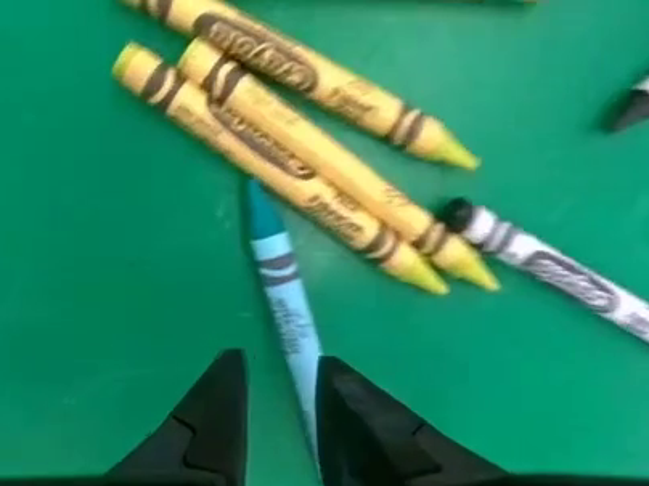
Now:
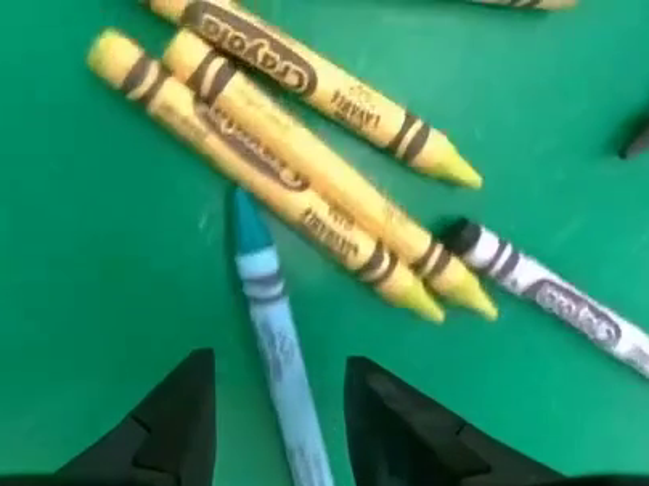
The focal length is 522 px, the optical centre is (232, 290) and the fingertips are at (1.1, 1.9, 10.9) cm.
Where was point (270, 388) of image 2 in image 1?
[288, 358]
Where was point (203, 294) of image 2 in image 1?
[223, 277]
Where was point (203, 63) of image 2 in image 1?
[214, 68]
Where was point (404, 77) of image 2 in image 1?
[398, 71]
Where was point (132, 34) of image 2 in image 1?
[150, 46]
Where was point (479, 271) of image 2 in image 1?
[478, 246]
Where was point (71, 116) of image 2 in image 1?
[99, 120]
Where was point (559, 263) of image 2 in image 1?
[556, 237]
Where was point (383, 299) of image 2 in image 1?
[388, 275]
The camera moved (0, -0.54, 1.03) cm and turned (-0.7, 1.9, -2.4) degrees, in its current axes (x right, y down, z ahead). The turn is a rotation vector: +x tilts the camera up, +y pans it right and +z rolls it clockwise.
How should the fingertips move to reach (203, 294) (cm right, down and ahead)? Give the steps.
Same point in image 1: (223, 277)
Lens distortion: small
With the camera's turn undone = (223, 277) rotated by (0.7, -1.9, 2.4) degrees = (206, 270)
Disparity in y = 270 − 294 = -24 px
Pixels from centre = 270 − 290 = -20 px
Depth = (focal length × move down − pixels from centre × move ahead) ÷ disparity = (522 × (-0.54) − (-20) × 1.03) ÷ (-24) = (-281.88 − (-20.6)) ÷ (-24) = -261.28 ÷ (-24) = 10.9 cm
Right of the camera = (x − centre x) × depth ÷ focal length = (203 − 232) × 10.9 ÷ 522 = -0.6 cm
Down from the camera = (y − centre y) × depth ÷ focal length = (294 − 290) × 10.9 ÷ 522 = 0.1 cm
From the fingertips = (right, down, depth) − fingertips = (-0.6, 0.1, 10.9) − (1.1, 1.9, 10.9) = (-1.7, -1.8, 0.0) cm
Between the fingers? maybe
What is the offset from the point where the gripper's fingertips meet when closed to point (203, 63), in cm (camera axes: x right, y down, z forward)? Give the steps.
Same point in image 1: (214, 68)
Lens distortion: small
With the camera's turn undone = (214, 68) rotated by (0.7, -1.9, 2.4) degrees = (206, 59)
Disparity in y = 59 − 63 = -4 px, too small to triangulate
Depth ≈ 9.8 cm
Right of the camera = (x − centre x) × depth ÷ focal length = (203 − 232) × 9.8 ÷ 522 = -0.5 cm
Down from the camera = (y − centre y) × depth ÷ focal length = (63 − 290) × 9.8 ÷ 522 = -4.3 cm
From the fingertips = (right, down, depth) − fingertips = (-0.5, -4.3, 9.8) − (1.1, 1.9, 10.9) = (-1.6, -6.2, -1.1) cm
Between the fingers? no
